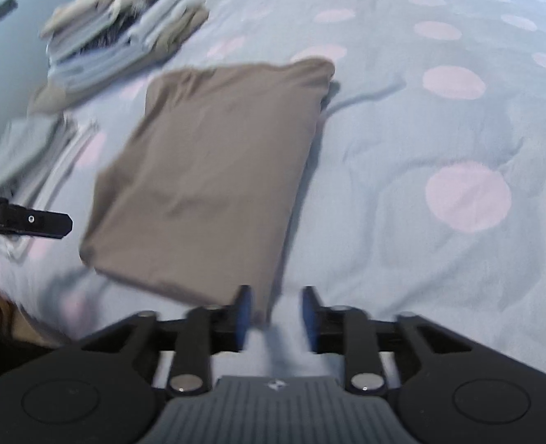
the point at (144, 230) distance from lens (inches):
10.4
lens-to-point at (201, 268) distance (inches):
9.3
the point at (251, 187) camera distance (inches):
9.8
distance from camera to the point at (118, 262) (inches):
10.3
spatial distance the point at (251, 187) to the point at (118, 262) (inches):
5.6
